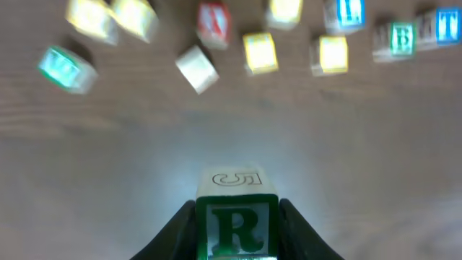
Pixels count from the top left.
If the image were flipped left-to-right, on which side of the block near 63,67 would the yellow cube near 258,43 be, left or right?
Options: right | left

left

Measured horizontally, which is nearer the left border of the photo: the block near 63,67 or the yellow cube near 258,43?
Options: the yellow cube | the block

the block

